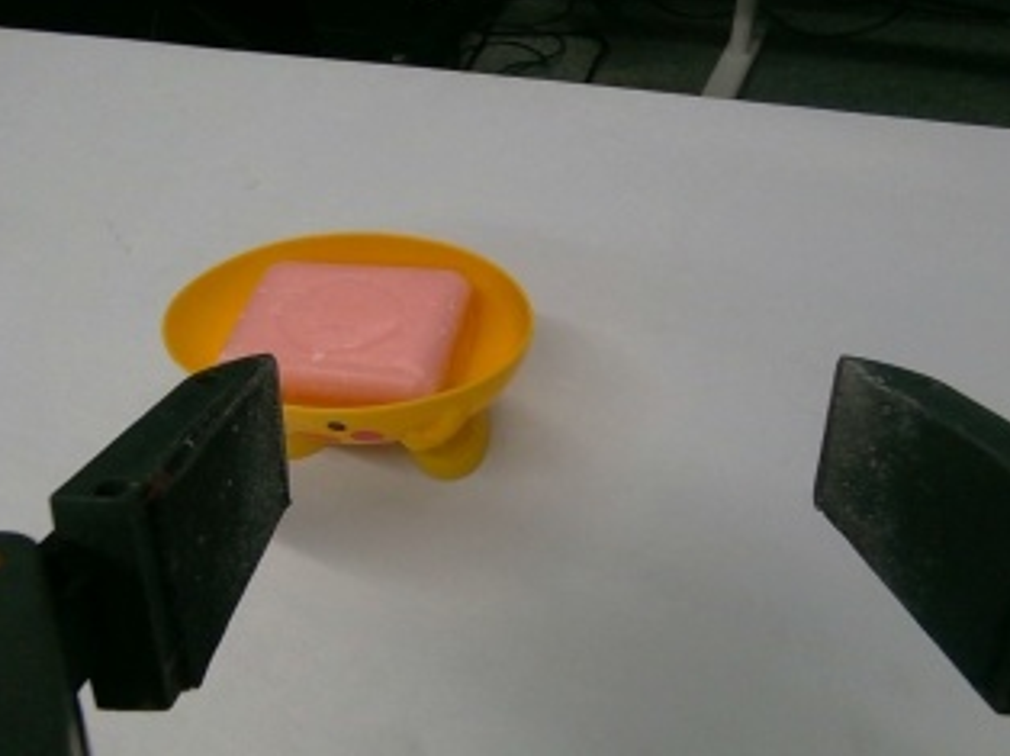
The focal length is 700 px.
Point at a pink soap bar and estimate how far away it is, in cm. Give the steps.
Location: (355, 326)
Endpoints: (233, 334), (455, 334)
Span in pixels = 455 - 233 = 222 px
Real span ~ 7.3 cm
Depth = focal length * real span / span in pixels = 700 * 7.3 / 222 = 23.0 cm
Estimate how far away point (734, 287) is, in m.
0.28
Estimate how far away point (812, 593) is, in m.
0.21
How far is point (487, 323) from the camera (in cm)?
23.4
